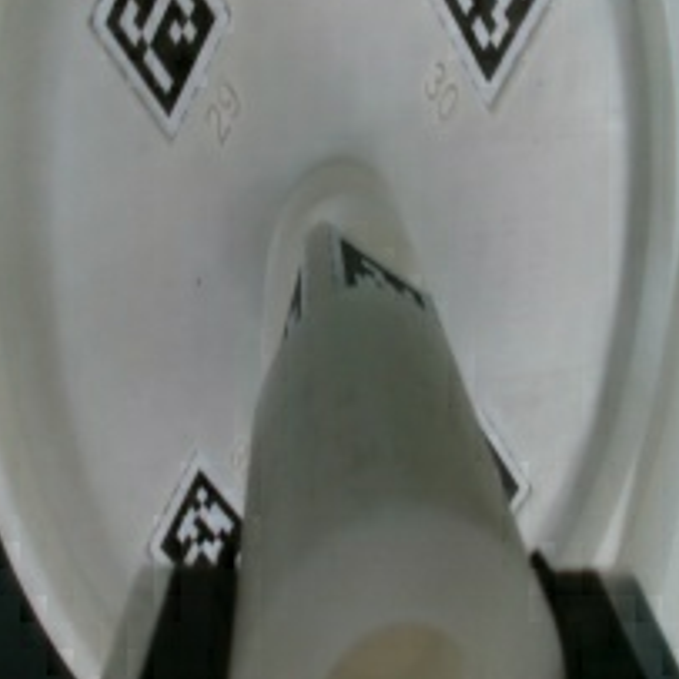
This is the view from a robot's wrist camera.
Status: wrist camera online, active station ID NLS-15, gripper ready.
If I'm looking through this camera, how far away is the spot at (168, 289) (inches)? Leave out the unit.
5.9

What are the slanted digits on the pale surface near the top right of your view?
The number 30

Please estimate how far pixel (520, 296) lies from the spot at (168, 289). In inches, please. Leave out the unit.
4.0

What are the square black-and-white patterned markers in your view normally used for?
They are normally used to let a camera identify things and work out their position.

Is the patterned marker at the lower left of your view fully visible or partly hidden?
It is partly hidden.

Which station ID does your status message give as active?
NLS-15

